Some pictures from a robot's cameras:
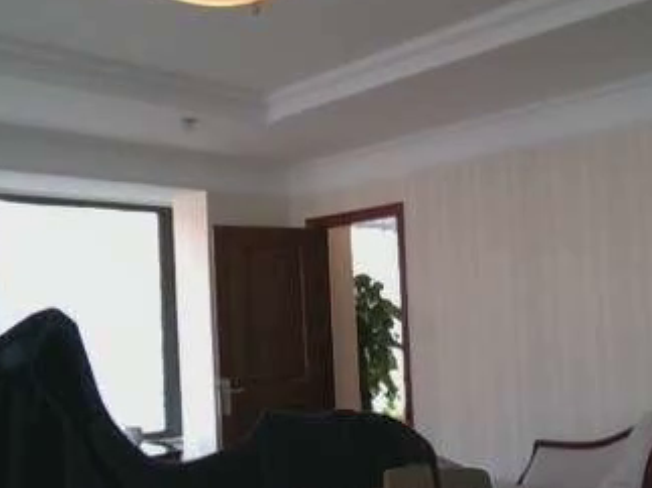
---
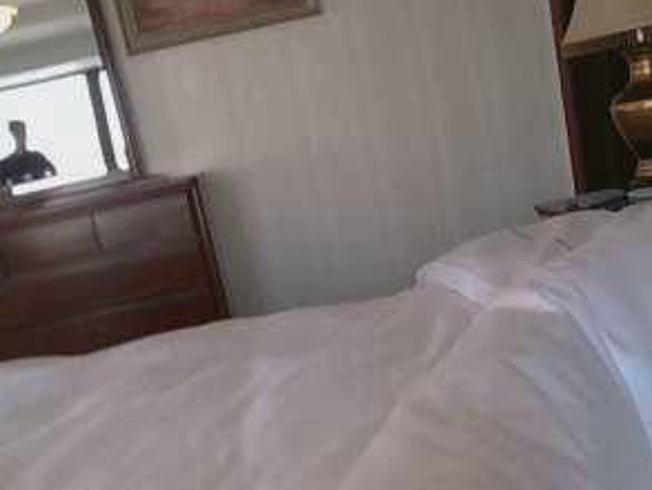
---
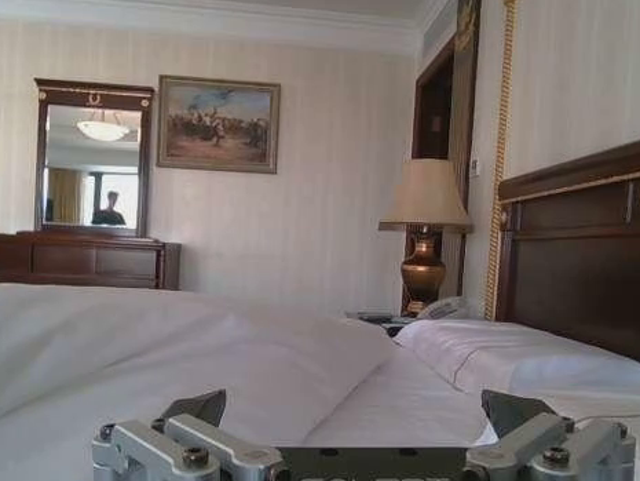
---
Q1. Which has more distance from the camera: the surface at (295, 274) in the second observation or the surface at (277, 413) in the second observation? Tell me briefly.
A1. It would be the surface at (295, 274) in the second observation.

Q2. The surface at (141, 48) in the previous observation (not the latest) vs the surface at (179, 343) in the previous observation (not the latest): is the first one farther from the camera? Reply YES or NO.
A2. YES

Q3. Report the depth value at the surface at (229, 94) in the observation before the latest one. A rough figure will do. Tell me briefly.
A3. Around 3.7 m.

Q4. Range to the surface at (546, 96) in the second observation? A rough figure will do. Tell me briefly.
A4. 3.8 m or so.

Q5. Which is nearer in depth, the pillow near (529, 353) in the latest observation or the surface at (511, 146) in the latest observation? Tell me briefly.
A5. The pillow near (529, 353) in the latest observation is in front.

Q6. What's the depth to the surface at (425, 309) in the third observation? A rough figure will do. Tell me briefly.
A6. It's 2.2 m away.

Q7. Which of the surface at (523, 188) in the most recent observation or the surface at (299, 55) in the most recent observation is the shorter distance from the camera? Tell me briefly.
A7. I'd say the surface at (523, 188) in the most recent observation.

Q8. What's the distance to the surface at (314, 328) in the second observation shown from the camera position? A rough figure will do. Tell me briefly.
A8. Looks like 1.6 m.

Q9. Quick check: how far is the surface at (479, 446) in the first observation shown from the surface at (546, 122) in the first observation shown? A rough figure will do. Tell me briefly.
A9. roughly 1.9 m

